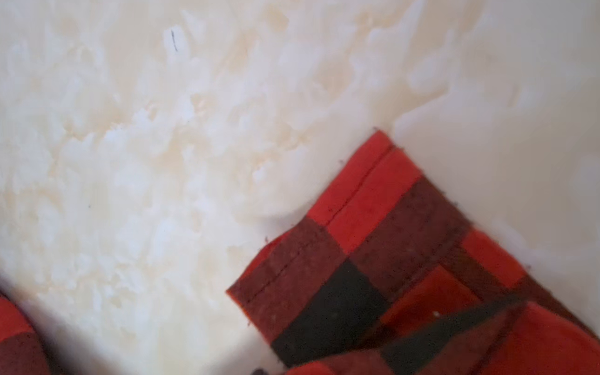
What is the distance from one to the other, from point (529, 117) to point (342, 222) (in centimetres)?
6.4

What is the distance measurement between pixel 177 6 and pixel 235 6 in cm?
3.0

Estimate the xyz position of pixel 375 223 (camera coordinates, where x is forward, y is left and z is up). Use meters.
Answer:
(0.105, -0.026, -0.012)

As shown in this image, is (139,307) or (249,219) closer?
(249,219)

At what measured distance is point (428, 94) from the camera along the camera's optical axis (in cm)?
9.9

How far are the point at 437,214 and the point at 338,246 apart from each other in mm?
35

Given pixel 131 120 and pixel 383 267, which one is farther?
pixel 131 120

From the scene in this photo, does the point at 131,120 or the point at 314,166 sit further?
the point at 131,120

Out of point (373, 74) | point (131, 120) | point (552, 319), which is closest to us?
point (552, 319)

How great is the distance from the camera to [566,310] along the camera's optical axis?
0.084 meters

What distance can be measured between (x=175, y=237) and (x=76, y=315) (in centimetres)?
10.3

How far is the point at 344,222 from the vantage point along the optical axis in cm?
11.0

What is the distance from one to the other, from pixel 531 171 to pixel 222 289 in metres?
0.128

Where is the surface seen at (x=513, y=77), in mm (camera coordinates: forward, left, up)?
(88, -62, 30)

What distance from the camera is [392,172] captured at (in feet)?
0.340

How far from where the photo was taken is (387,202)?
4.06 inches

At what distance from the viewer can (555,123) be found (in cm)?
8.4

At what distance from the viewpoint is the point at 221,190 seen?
140 mm

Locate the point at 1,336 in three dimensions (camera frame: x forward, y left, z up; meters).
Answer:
(0.207, 0.186, -0.088)

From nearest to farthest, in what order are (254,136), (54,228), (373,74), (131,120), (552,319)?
(552,319), (373,74), (254,136), (131,120), (54,228)

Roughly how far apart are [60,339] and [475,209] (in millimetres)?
255

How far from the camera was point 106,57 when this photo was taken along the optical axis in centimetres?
16.5

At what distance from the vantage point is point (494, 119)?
0.090 metres
